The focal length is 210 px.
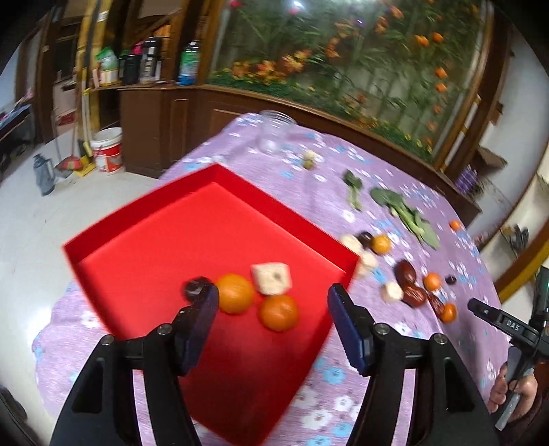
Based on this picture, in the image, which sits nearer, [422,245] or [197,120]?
[422,245]

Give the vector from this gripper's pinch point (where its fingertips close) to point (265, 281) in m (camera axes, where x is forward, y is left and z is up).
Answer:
(0.061, 0.007, -0.012)

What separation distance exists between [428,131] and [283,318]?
1.671 m

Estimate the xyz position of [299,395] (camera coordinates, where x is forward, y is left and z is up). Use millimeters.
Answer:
(142, -22, -144)

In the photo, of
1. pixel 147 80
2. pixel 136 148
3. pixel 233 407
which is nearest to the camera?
pixel 233 407

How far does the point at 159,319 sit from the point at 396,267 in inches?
12.51

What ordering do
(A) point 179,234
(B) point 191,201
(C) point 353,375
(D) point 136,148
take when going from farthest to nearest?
1. (D) point 136,148
2. (B) point 191,201
3. (A) point 179,234
4. (C) point 353,375

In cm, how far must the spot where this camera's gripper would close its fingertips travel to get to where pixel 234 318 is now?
7.4

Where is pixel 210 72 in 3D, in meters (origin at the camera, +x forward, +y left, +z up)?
(1.074, 0.422, 1.061)

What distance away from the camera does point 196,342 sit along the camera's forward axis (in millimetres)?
75

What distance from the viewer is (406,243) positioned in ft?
1.123

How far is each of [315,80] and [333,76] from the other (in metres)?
0.121

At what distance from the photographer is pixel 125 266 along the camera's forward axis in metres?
0.172

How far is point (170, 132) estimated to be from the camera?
4.040 ft

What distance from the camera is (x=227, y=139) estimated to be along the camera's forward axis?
1.419 ft

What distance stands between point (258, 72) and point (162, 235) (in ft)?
4.265

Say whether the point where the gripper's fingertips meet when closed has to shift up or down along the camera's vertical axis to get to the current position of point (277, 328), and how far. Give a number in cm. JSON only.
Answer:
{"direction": "down", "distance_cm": 4.9}

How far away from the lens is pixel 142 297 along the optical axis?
6.28 inches

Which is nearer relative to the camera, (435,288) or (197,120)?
(435,288)

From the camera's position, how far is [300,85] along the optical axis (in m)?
1.106

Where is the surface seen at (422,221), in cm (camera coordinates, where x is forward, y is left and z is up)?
(44.0, -37.8, 2.6)

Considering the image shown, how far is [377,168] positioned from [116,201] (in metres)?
1.556

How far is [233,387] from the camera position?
0.441 feet

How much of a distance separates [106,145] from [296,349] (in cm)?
184.0

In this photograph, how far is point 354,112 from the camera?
1150 millimetres

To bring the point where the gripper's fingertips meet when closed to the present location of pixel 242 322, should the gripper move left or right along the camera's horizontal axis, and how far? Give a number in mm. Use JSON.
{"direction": "left", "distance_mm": 28}

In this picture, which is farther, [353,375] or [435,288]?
[435,288]
